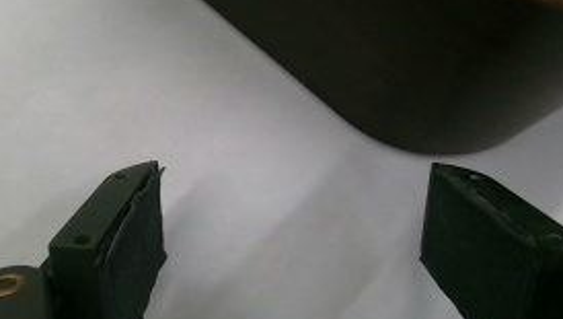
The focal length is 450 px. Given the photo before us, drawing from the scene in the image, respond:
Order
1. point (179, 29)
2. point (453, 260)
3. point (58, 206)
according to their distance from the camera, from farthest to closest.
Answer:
point (179, 29) → point (58, 206) → point (453, 260)

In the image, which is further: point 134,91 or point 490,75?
point 134,91

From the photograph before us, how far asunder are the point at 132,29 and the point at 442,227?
0.328 feet

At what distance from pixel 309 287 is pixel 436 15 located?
0.068 m

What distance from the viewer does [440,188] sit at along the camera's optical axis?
0.307 feet

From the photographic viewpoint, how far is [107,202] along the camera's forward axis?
7.5cm

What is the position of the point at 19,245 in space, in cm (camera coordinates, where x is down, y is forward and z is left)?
(2.1, 10.5, 6.4)

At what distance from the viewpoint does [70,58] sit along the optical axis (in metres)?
0.124

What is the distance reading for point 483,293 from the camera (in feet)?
0.259

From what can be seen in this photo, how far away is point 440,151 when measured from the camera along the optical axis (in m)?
0.125

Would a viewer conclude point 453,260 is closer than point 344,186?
Yes

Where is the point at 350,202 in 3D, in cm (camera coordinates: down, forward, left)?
(1.2, 12.1, -1.8)

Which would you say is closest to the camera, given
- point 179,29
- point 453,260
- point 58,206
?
point 453,260

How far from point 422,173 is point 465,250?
1.78 inches

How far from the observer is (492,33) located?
80 millimetres

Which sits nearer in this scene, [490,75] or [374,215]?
[490,75]

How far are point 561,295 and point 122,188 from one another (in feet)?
0.241

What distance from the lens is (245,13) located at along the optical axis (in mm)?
125

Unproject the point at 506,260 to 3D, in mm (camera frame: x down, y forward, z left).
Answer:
(16, 74, -36)

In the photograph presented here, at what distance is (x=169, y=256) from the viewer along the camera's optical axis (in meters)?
0.109

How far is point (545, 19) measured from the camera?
0.073 m

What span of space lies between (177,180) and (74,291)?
5.5 cm

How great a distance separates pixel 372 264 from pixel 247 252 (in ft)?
0.107
